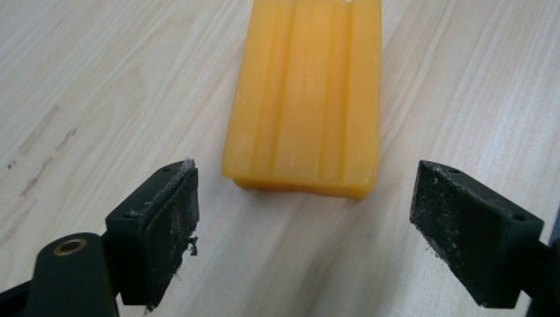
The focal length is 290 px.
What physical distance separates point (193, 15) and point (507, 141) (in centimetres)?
21.4

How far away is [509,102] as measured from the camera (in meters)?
0.154

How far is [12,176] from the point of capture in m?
0.188

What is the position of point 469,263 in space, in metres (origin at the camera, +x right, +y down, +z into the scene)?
(0.048, 0.027, 0.073)

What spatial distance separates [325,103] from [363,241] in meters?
0.071

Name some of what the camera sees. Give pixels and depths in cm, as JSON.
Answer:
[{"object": "block", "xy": [307, 99], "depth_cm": 13.7}]

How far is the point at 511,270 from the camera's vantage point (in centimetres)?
6.5

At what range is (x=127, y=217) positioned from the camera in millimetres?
64

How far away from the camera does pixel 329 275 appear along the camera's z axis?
0.141 m

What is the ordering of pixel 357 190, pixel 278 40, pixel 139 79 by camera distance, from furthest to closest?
pixel 139 79 > pixel 278 40 > pixel 357 190

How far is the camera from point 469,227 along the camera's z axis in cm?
7.3

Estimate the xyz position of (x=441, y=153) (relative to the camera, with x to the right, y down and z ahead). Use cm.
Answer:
(8.5, -0.3, 15.1)

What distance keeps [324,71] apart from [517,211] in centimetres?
9.9

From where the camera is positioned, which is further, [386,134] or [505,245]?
[386,134]

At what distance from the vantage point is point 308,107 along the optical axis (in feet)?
0.446

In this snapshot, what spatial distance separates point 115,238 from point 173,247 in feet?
0.055

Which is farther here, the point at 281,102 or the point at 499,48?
the point at 499,48

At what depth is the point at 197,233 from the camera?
157 millimetres
